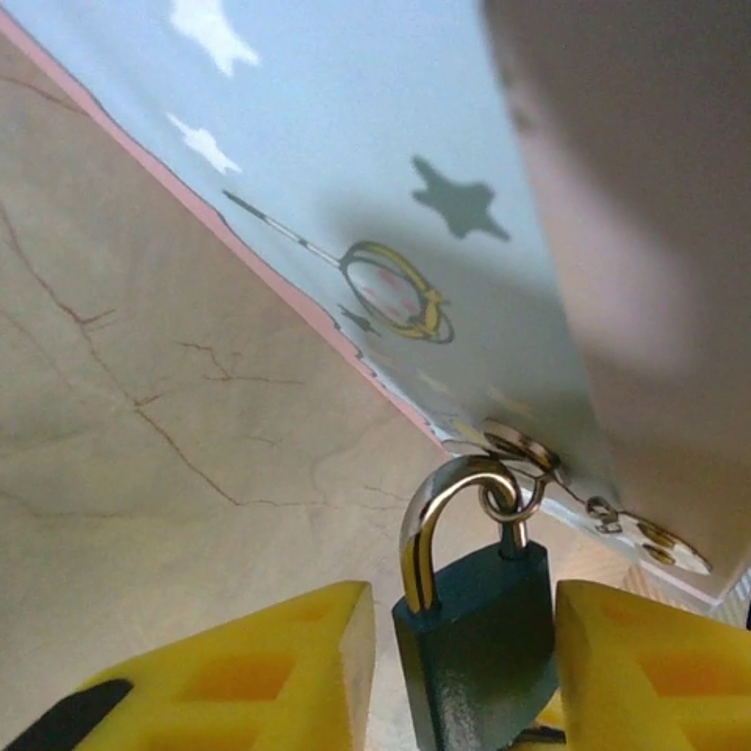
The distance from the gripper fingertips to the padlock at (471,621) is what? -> It measures 1.0 centimeters.
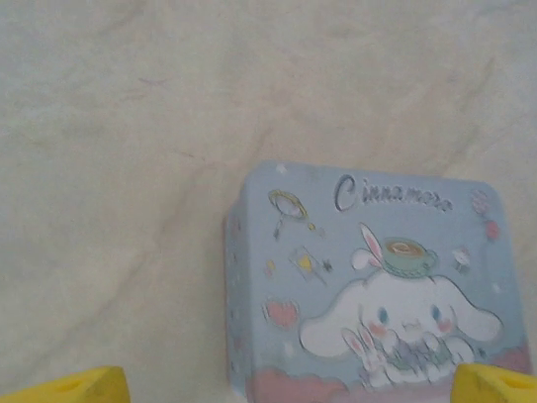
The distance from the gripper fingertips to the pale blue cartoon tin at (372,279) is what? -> It measures 12.6 centimeters.
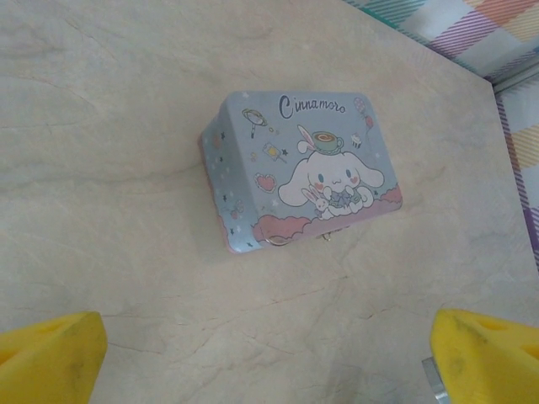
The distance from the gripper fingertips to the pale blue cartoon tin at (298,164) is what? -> It measures 20.0 centimeters.
